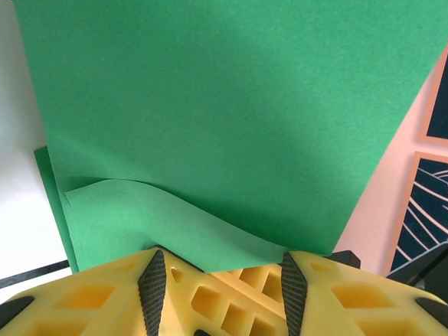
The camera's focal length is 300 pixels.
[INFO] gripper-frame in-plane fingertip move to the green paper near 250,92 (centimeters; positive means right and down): (1, -5)
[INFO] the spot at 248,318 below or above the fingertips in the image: below
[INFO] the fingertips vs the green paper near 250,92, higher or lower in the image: lower
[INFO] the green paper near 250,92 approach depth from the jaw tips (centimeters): 1
